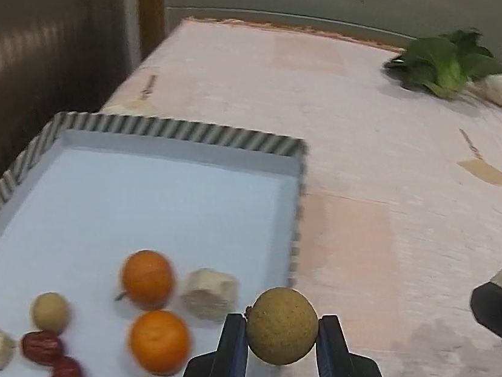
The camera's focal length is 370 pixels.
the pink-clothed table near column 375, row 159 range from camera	13.7 inches
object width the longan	0.9 inches
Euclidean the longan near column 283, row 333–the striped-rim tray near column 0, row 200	9.7 inches
